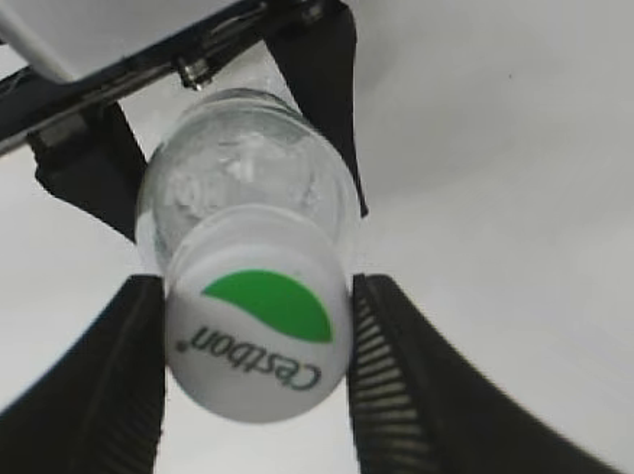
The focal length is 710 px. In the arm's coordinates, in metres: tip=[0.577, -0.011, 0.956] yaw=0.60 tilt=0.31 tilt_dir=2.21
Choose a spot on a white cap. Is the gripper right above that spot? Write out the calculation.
White cap: pixel (255, 343)
Spot straight below the gripper: (260, 328)
Offset right in the image ≈ -0.001 m
Offset up in the image ≈ -0.001 m
Image right, in the arm's axes = (cos(yaw), sin(yaw)) = (cos(0.60), sin(0.60)) = (0.825, 0.565)
Image up, in the arm's axes = (-sin(yaw), cos(yaw)) = (-0.565, 0.825)
Move = offset right × image right + offset up × image up = -0.001 × (0.825, 0.565) + (-0.001) × (-0.565, 0.825) = (0.000, -0.001) m
Goal = tip + move = (0.577, -0.011) + (0.000, -0.001) = (0.577, -0.012) m
Length of the move = √(0.000² + (-0.001)²) = 0.001 m
Lined up (within 0.02 m)? 0.001 < 0.02, so yes
